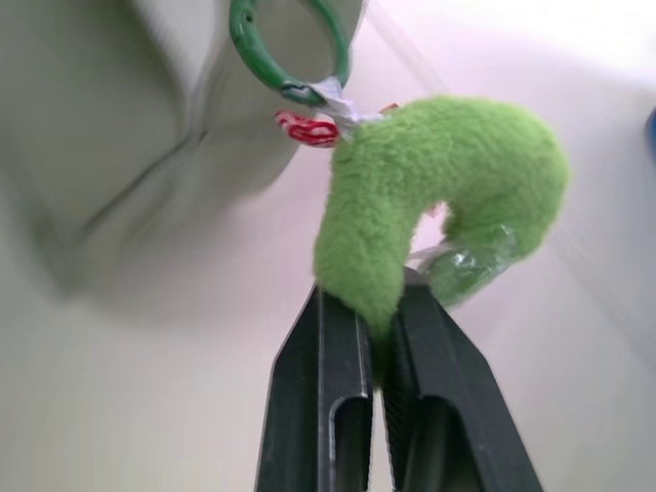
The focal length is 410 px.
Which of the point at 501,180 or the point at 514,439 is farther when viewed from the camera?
the point at 501,180

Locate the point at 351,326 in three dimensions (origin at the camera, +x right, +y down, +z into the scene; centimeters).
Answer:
(0.5, 1.3, 6.6)

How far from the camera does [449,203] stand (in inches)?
3.29

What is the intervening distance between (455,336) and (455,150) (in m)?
0.03

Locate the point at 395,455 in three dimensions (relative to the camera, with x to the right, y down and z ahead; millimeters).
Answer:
(12, 35, 68)

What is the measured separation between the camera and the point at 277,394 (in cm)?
6.0

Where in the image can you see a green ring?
(286, 52)

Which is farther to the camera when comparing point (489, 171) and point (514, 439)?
point (489, 171)

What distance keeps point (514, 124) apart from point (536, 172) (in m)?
0.01

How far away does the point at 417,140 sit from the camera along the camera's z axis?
0.07 meters

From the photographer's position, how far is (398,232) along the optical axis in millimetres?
73

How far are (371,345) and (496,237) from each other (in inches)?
1.54

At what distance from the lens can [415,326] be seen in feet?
0.22

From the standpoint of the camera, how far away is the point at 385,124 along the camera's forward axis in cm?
7.3

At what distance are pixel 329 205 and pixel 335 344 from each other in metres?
0.03

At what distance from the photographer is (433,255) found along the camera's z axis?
9.4 cm

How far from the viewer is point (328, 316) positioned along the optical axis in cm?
6.8
